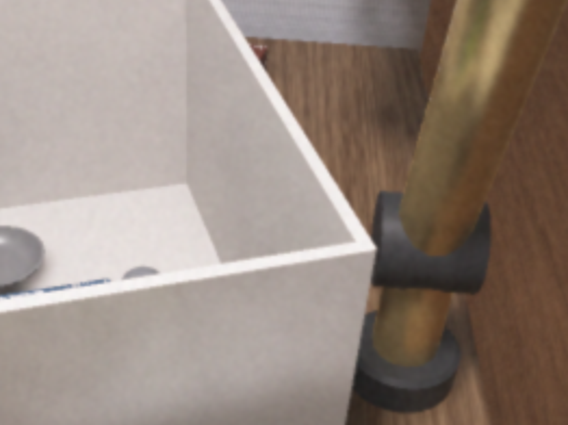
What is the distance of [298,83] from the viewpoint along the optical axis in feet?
3.423

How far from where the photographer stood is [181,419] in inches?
19.40

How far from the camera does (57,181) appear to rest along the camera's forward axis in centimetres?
81.8

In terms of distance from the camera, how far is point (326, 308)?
0.476 m

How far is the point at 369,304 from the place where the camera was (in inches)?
29.69

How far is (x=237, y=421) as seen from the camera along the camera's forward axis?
510 millimetres

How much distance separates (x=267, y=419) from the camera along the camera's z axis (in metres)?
0.518

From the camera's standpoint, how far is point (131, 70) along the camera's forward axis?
77.7cm
